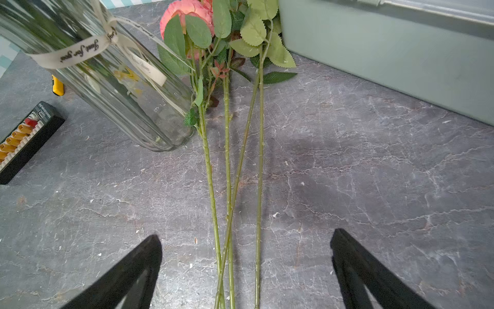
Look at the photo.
the vase side-to-side offset from the fingertips (millimeters): left: 138
wrist-cam vertical offset from the gripper's centerline to the ribbon (millimeters): up: 88
fingers to the vase forward along the tool axis (millimeters): 77
the ribbon lateral side relative to the gripper: left
the ribbon forward offset from the gripper tips along the gripper's axis (millimeters): 86
the vase vert. offset from the gripper axis, wrist cam (millimeters): up: 105
